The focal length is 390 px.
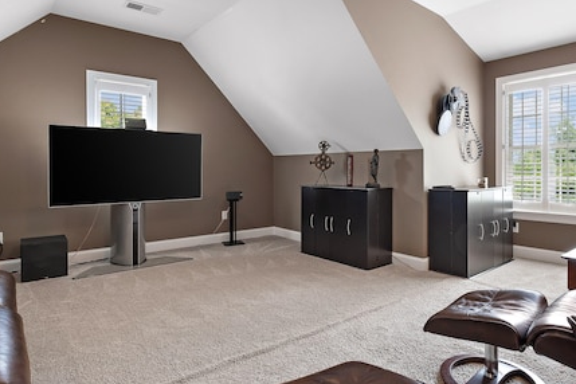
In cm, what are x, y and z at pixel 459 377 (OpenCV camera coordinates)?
(91, 98, 203)

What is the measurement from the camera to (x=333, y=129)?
4717 mm

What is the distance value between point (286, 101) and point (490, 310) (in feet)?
11.9

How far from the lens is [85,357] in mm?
2399

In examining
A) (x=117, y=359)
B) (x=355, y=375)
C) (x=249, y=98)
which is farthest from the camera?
(x=249, y=98)

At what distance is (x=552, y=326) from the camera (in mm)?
1419

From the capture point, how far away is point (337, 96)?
4171mm

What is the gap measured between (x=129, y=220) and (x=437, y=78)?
3700mm

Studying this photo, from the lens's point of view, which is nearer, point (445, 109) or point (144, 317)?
point (144, 317)

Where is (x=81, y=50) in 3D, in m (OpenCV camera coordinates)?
(-2.31, -1.61, 4.55)

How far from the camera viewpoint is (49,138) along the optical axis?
13.5ft

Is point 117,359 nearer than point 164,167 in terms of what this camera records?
Yes

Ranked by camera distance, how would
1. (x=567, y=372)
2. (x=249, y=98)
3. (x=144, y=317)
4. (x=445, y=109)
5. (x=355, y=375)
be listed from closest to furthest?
(x=355, y=375) < (x=567, y=372) < (x=144, y=317) < (x=445, y=109) < (x=249, y=98)

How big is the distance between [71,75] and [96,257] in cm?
207

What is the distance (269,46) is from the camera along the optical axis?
4.23 metres

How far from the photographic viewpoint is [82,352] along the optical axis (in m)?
2.47

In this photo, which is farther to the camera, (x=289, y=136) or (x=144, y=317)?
(x=289, y=136)

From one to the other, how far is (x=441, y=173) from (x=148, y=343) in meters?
3.22

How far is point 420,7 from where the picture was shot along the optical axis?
12.7 ft

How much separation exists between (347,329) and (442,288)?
4.18 ft

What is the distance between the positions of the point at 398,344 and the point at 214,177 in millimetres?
3783

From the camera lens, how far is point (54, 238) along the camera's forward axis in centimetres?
417

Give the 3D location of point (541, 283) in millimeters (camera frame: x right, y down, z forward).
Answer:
(2356, 850, 3467)
